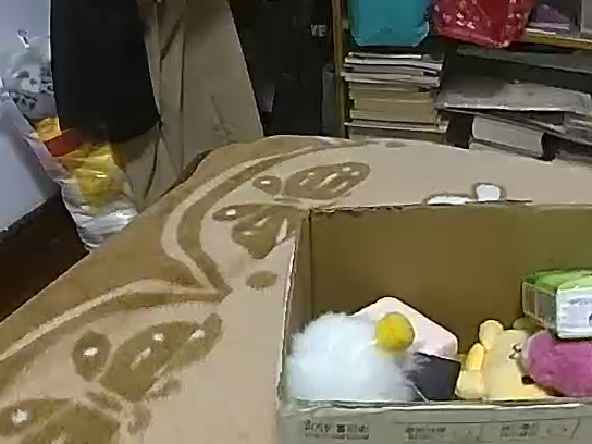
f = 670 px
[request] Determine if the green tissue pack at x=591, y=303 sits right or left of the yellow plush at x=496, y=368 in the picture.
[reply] right
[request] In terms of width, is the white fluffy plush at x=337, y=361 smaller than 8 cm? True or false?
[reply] true
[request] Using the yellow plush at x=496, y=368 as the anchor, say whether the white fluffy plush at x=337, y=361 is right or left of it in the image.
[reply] left
